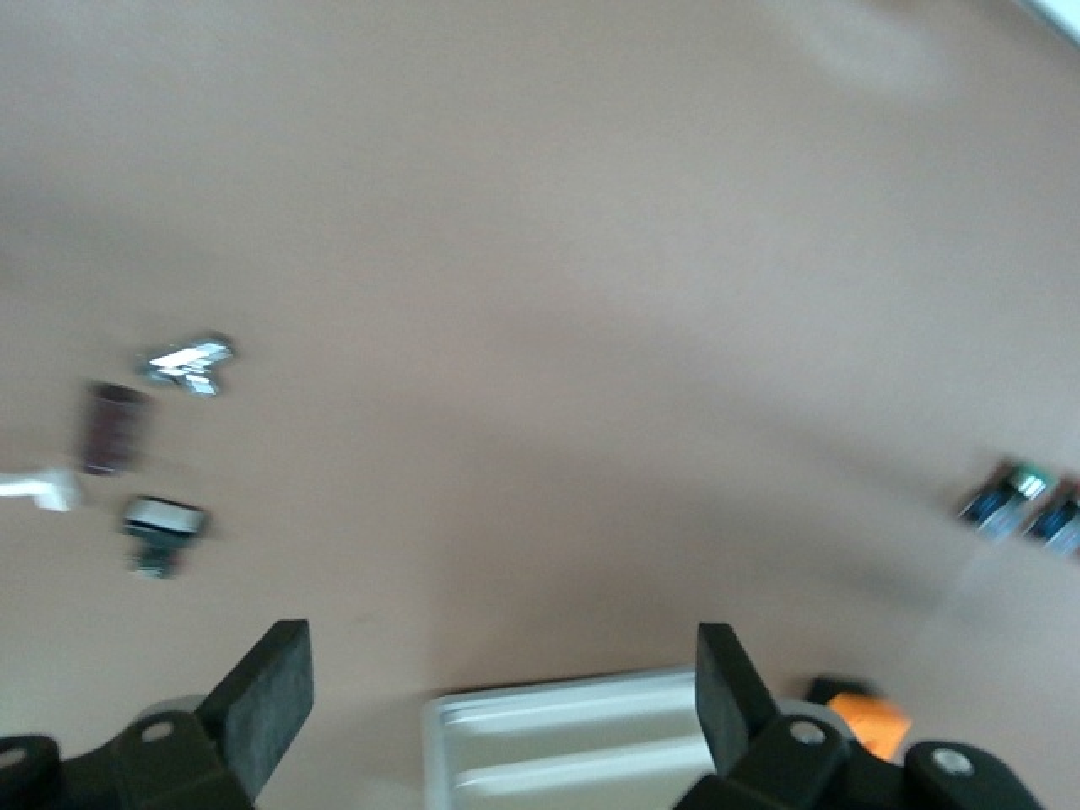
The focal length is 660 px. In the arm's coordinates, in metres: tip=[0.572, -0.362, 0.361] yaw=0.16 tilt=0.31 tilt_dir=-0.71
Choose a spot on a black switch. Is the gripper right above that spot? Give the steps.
Black switch: pixel (164, 525)
Going straight down, the gripper lands at: (436, 347)
Offset right in the picture ≈ -0.210 m
Offset up in the picture ≈ -0.117 m
Picture right, in the arm's axes = (cos(yaw), sin(yaw)) = (cos(0.16), sin(0.16)) = (0.987, 0.159)
Picture up, in the arm's axes = (-sin(yaw), cos(yaw)) = (-0.159, 0.987)
Move = offset right · picture right + offset up · picture up = -0.210 · (0.987, 0.159) + (-0.117) · (-0.159, 0.987) = (-0.189, -0.149) m
New position = tip + move = (0.572, -0.362) + (-0.189, -0.149) = (0.383, -0.511) m
Length of the move = √((-0.189)² + (-0.149)²) = 0.241 m
Lined up (within 0.02 m)? 0.241 ≥ 0.02, so no
